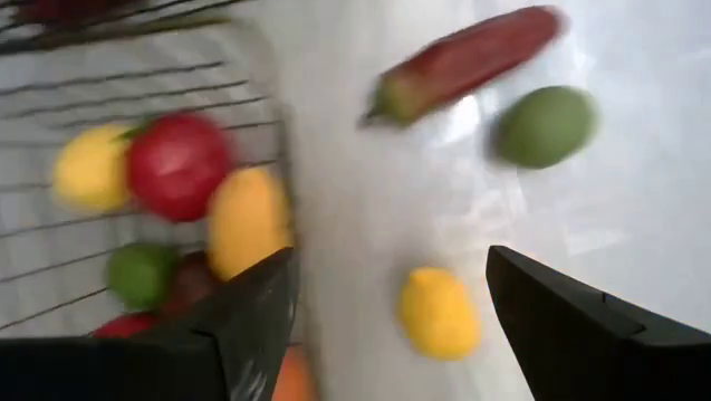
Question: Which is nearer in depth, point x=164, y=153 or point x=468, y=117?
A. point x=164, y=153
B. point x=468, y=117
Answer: A

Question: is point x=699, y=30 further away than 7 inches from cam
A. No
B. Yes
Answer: B

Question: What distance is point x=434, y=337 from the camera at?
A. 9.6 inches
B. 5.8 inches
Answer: A

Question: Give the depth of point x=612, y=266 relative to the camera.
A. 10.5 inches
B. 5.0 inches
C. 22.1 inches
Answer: A

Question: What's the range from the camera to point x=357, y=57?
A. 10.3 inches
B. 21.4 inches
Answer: A

